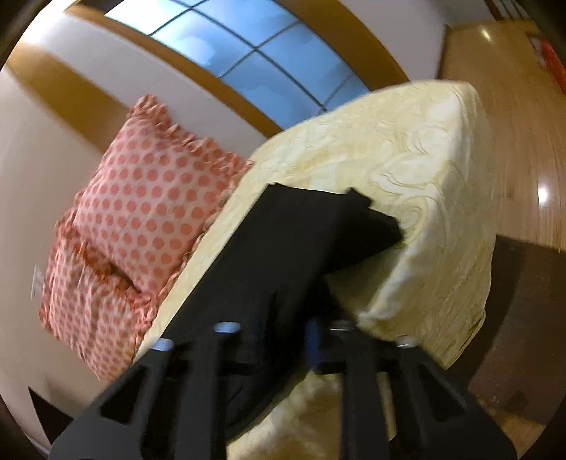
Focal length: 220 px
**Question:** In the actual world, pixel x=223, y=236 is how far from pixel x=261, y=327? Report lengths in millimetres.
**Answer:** Approximately 251 millimetres.

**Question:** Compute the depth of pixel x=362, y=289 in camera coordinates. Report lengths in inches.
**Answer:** Approximately 3.9 inches.

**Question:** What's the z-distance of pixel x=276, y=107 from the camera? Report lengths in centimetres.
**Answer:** Approximately 99.4 centimetres.

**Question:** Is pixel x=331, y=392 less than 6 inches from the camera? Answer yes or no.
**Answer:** Yes.

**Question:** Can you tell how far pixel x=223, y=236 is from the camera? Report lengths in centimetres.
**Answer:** Approximately 31.8 centimetres.

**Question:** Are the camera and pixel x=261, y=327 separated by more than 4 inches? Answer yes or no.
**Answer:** No.

